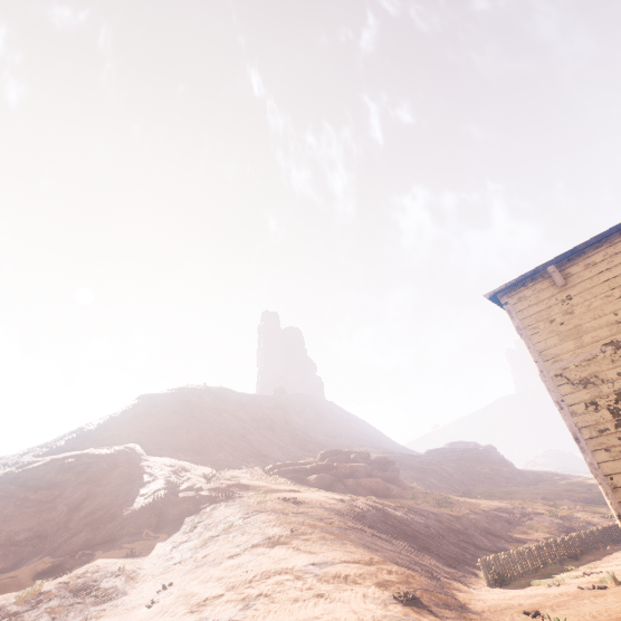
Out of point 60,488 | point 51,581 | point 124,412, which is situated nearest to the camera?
point 51,581

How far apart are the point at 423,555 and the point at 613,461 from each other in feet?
42.7

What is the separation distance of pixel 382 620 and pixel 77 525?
20.1 metres

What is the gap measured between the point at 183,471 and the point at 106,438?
15.8m

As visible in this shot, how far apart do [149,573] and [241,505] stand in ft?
18.9

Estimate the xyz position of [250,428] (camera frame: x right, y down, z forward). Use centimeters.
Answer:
(-840, 1630, 4855)

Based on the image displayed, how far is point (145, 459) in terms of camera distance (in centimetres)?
2780

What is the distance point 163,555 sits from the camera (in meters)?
15.9

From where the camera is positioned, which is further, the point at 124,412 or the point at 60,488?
the point at 124,412

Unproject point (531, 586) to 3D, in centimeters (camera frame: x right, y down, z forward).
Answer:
(854, 1084, 1445)

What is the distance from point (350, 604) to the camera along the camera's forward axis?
9505mm

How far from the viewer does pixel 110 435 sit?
37274 millimetres

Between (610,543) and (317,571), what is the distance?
22008 millimetres

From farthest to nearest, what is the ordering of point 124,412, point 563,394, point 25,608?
1. point 124,412
2. point 25,608
3. point 563,394

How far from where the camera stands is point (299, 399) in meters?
77.6

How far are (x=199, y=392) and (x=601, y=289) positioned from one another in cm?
4815

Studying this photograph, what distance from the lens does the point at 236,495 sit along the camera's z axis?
21.2m

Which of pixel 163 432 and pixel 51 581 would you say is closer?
pixel 51 581

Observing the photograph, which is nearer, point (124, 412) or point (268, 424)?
point (124, 412)

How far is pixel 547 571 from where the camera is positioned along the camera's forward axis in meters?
17.0

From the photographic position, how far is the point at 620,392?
7041 mm

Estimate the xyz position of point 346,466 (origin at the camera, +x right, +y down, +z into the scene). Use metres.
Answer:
(3.05, 13.87, 31.79)

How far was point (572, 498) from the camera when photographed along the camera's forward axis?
137 ft
